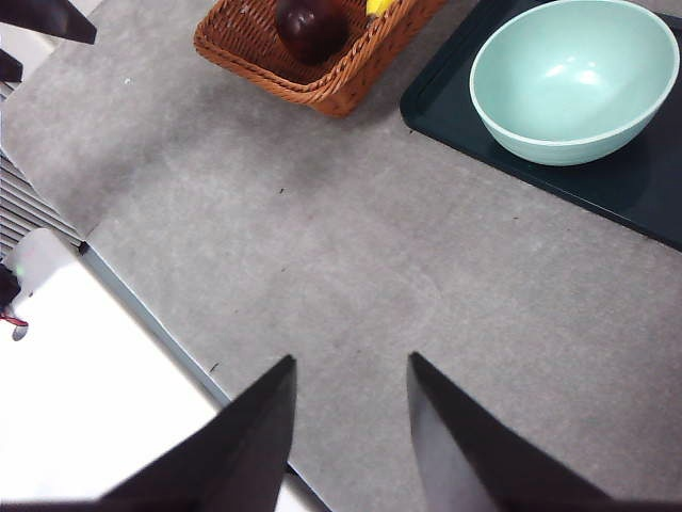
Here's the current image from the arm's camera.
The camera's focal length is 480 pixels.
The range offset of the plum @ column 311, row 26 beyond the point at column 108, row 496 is thirty-six centimetres.
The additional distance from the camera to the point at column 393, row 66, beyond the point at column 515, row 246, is eleven centimetres.
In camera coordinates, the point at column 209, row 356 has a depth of thirty-seven centimetres.
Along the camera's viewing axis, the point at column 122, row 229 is forty-seven centimetres out.
